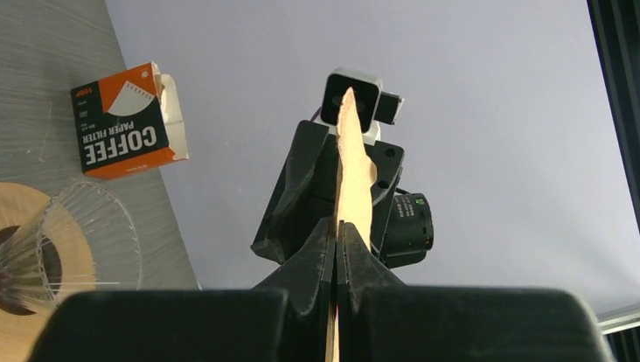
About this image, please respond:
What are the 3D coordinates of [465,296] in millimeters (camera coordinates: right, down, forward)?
(13, 11, 34)

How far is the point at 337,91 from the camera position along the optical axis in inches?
11.46

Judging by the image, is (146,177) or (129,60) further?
(129,60)

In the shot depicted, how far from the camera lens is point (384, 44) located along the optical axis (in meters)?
0.771

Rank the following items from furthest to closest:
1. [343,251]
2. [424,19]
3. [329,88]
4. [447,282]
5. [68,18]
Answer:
[447,282] → [424,19] → [68,18] → [329,88] → [343,251]

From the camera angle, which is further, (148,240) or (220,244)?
(220,244)

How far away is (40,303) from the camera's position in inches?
8.67

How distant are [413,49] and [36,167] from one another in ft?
2.177

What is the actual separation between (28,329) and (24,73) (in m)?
0.390

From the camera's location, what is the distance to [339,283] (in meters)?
0.084

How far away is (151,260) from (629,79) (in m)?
1.966

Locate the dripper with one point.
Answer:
(60, 243)

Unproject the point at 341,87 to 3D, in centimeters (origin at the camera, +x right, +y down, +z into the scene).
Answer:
(1.7, -7.2, 29.0)

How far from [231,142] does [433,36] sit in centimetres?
47.3

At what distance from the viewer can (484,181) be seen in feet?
2.591

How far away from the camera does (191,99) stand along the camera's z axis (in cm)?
80.1

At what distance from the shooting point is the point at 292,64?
785 mm

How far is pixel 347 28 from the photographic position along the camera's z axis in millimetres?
772
